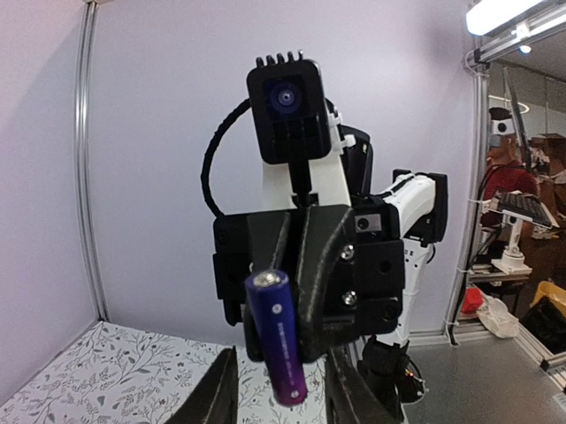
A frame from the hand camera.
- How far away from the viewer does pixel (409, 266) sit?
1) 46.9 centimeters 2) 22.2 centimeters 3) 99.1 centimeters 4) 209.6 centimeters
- 1)
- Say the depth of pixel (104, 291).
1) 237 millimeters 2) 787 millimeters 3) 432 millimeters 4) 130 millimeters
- 2)
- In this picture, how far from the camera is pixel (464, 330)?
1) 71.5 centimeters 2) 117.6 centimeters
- 1)
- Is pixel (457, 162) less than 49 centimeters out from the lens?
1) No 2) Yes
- 1)
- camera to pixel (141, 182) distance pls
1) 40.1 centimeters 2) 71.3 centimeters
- 2)
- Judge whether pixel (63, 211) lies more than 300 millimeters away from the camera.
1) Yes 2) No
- 1)
